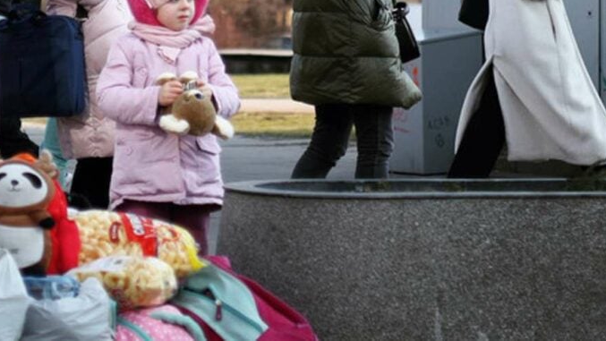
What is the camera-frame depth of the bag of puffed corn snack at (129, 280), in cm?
669.1
